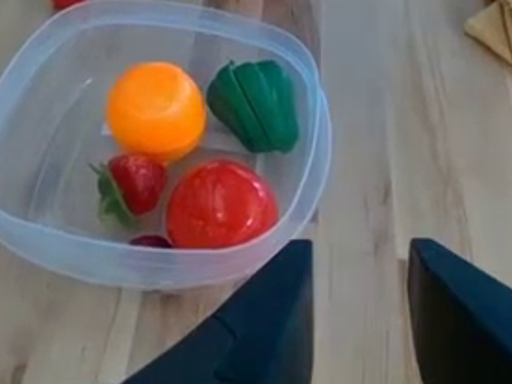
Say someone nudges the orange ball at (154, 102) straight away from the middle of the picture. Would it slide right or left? Left
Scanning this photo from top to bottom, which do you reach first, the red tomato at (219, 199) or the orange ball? The orange ball
